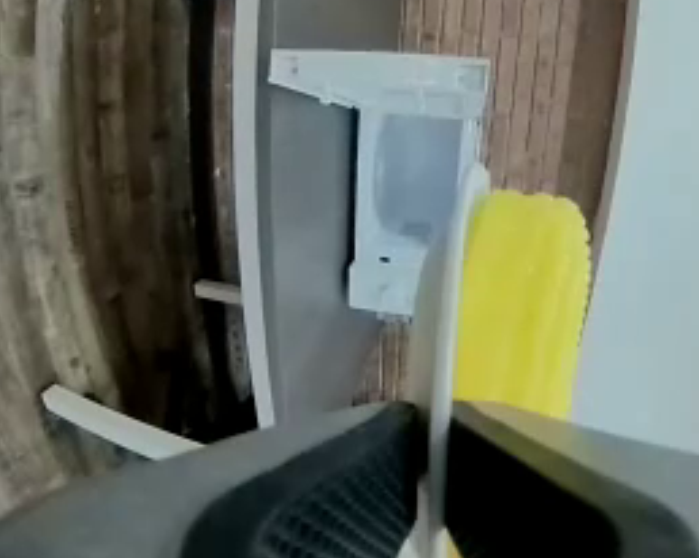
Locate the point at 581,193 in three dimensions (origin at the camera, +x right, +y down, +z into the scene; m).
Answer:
(0.704, -0.249, 1.096)

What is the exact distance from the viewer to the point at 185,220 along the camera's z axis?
1438mm

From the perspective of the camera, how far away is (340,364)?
3.043 feet

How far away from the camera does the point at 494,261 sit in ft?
0.43

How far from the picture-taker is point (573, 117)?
3.333 ft

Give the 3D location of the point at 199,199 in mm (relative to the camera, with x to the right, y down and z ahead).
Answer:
(-549, -276, 1458)

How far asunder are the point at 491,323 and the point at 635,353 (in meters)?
1.36

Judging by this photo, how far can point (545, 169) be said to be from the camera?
110.0cm

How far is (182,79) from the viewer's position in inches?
49.07

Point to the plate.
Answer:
(445, 312)

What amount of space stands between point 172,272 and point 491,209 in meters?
1.44

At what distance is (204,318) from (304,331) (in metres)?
1.06

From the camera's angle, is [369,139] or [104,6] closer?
[369,139]

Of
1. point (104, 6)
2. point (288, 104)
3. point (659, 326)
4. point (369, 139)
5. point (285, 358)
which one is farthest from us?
point (659, 326)

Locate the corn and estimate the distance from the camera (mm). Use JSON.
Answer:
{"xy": [526, 307], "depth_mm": 130}

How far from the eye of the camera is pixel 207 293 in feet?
5.09

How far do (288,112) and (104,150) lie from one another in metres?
0.81

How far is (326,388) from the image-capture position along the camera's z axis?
856mm

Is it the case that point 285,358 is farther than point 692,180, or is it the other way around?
point 692,180
